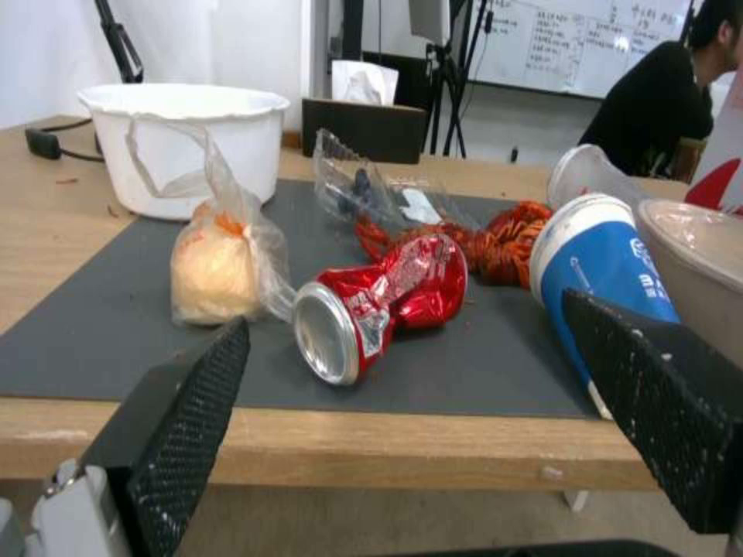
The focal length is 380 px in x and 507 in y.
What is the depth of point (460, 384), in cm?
26.4
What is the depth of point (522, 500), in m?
1.186
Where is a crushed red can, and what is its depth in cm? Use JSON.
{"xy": [349, 312], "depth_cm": 22.4}
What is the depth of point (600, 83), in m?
2.482
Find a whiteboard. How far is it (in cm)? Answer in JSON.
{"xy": [573, 47], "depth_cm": 238.3}
